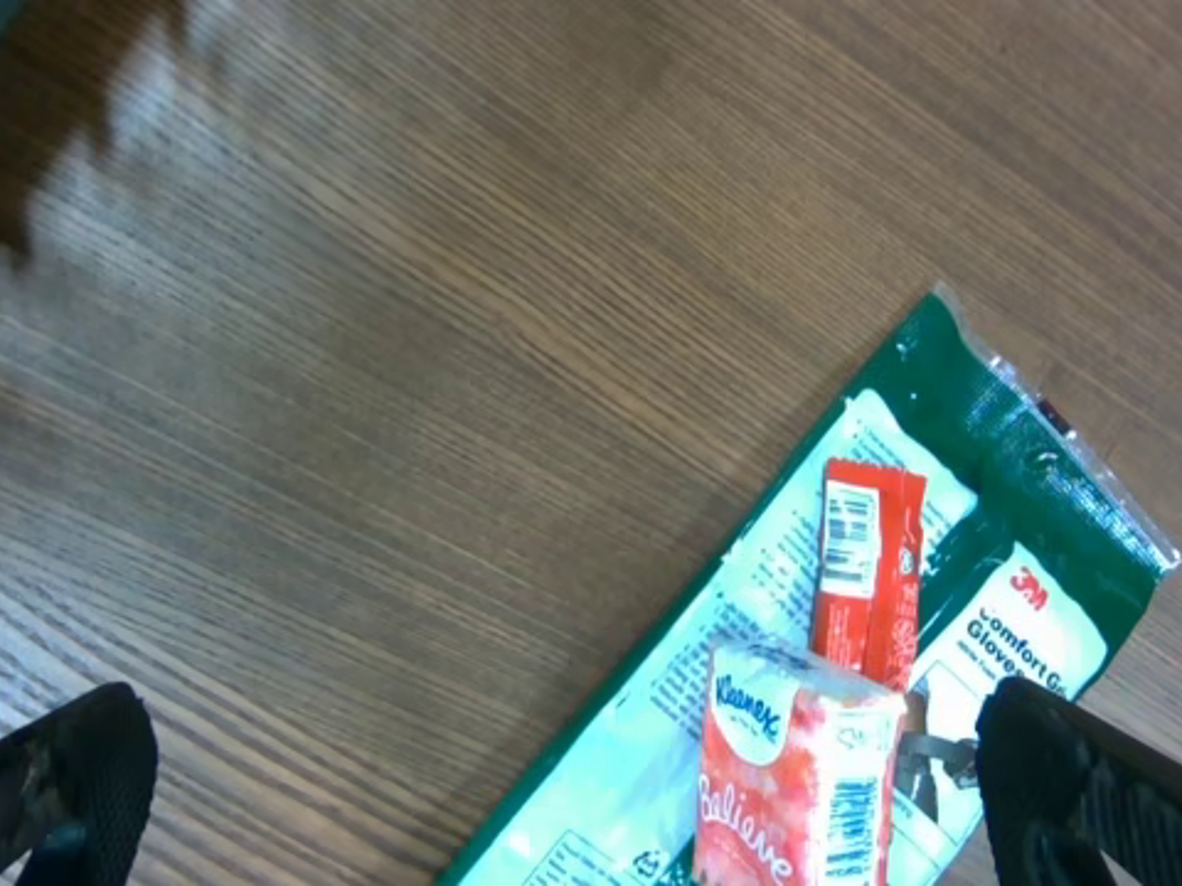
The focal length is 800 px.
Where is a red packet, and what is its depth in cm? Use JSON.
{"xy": [868, 594], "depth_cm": 22.9}
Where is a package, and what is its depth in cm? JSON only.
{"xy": [801, 727], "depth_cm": 18.9}
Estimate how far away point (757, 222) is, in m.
0.25
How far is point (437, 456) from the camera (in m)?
0.23
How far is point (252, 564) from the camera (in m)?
0.22
